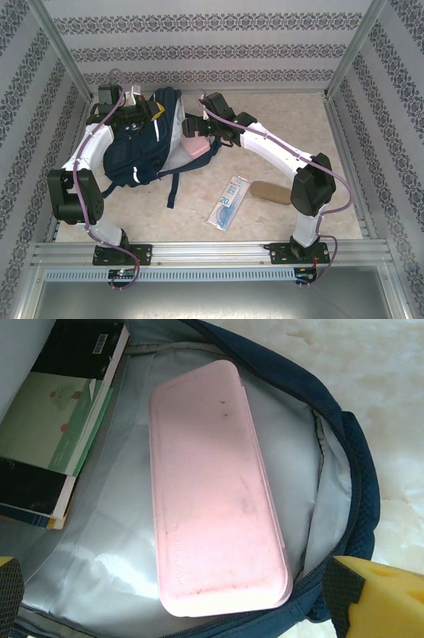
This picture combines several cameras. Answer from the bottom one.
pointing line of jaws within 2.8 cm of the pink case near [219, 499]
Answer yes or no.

No

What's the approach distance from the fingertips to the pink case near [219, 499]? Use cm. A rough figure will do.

12

